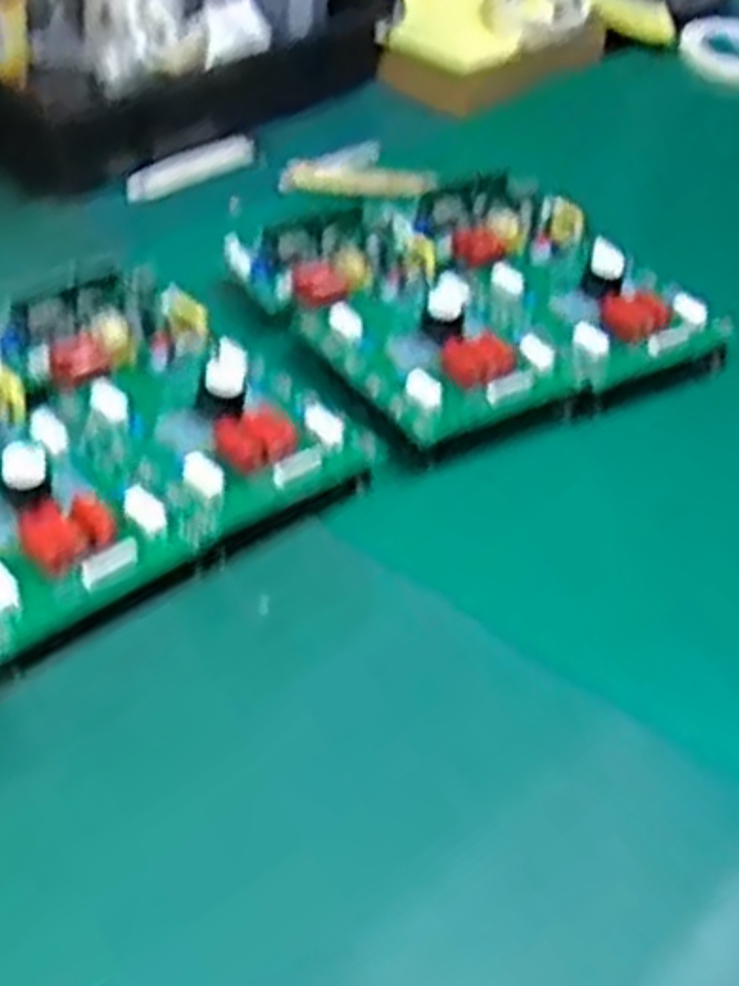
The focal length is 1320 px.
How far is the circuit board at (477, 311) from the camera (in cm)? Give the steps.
Opposite edges: (225, 238), (730, 334)
Real size ~ 32.6 cm
Size in pixels = sqrt((730 - 225)**2 + (334 - 238)**2) = 514 px
Distance from the camera = focal length * real size / size in pixels = 1320 * 32.6 / 514 = 83.7 cm
